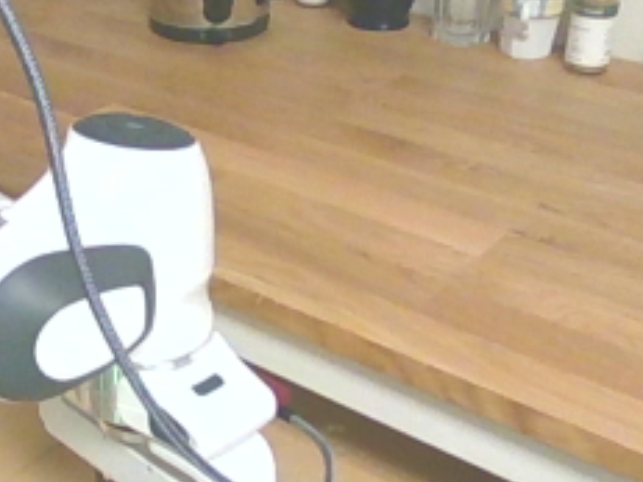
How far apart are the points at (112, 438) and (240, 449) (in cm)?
10.7
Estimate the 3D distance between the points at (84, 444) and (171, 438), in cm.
12.7
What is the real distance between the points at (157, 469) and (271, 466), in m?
0.08
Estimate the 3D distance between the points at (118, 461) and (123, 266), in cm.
19.3
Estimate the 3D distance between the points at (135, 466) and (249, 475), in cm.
9.5
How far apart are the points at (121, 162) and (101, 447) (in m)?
0.23
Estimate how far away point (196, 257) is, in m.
0.61
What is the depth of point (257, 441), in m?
0.64
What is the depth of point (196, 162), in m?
0.60
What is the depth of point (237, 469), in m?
0.63
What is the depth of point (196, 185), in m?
0.60
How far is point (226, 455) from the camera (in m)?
0.63
